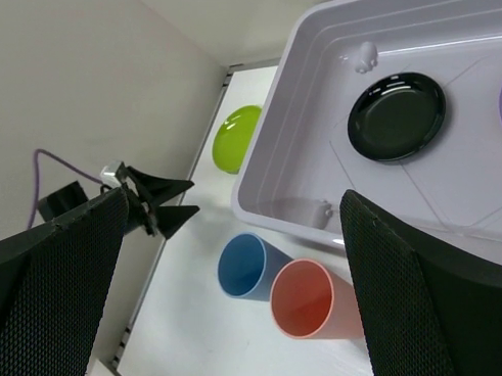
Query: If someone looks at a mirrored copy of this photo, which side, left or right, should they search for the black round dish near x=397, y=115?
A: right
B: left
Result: B
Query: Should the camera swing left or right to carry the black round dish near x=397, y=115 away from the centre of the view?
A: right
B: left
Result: B
